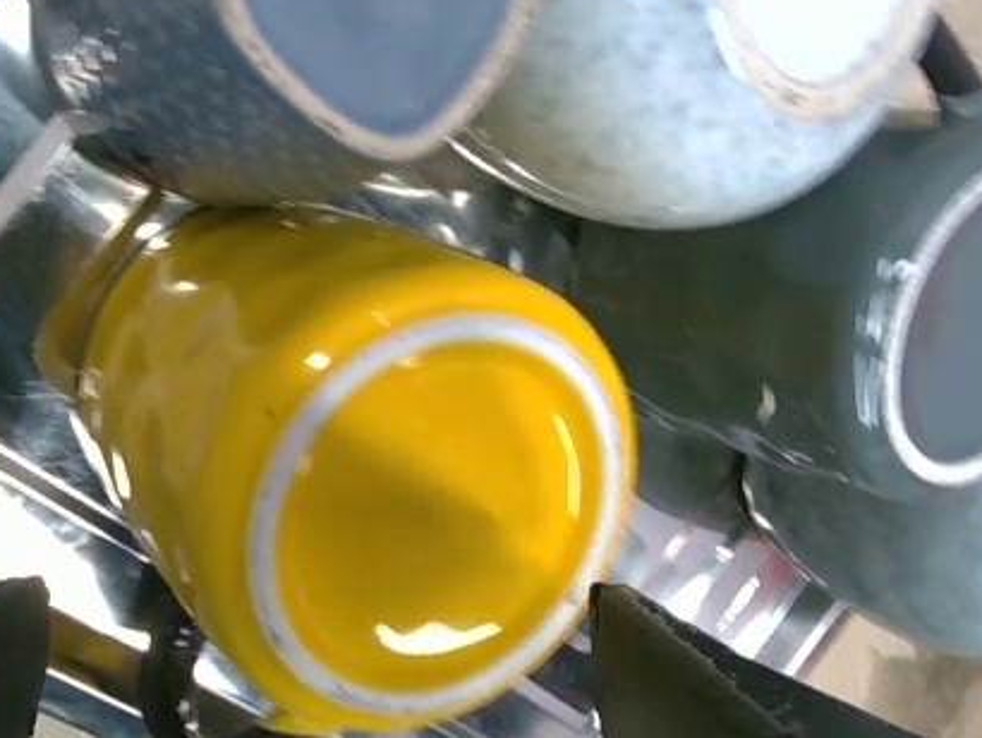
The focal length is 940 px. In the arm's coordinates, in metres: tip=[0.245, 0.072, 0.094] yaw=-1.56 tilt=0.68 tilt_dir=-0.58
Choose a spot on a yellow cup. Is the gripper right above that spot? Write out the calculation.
Yellow cup: pixel (360, 432)
Spot straight below the gripper: (316, 595)
Error right in the image ≈ 0.006 m
Error up in the image ≈ 0.027 m
Image right, in the arm's axes = (cos(yaw), sin(yaw)) = (cos(-1.56), sin(-1.56)) = (0.011, -1.000)
Image up, in the arm's axes = (-sin(yaw), cos(yaw)) = (1.000, 0.011)
Move = error right × image right + error up × image up = 0.006 × (0.011, -1.000) + 0.027 × (1.000, 0.011) = (0.027, -0.006) m
Target = tip + move = (0.245, 0.072) + (0.027, -0.006) = (0.272, 0.066) m
Length of the move = √(0.027² + (-0.006)²) = 0.028 m
Lined up (within 0.02 m)? 0.028 ≥ 0.02, so no
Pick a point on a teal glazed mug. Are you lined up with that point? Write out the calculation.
Teal glazed mug: pixel (882, 336)
Spot straight below the gripper: (316, 595)
Error right in the image ≈ 0.116 m
Error up in the image ≈ 0.035 m
Image right, in the arm's axes = (cos(yaw), sin(yaw)) = (cos(-1.56), sin(-1.56)) = (0.011, -1.000)
Image up, in the arm's axes = (-sin(yaw), cos(yaw)) = (1.000, 0.011)
Move = error right × image right + error up × image up = 0.116 × (0.011, -1.000) + 0.035 × (1.000, 0.011) = (0.036, -0.116) m
Target = tip + move = (0.245, 0.072) + (0.036, -0.116) = (0.281, -0.044) m
Length of the move = √(0.036² + (-0.116)²) = 0.121 m
Lined up (within 0.02 m)? 0.121 ≥ 0.02, so no
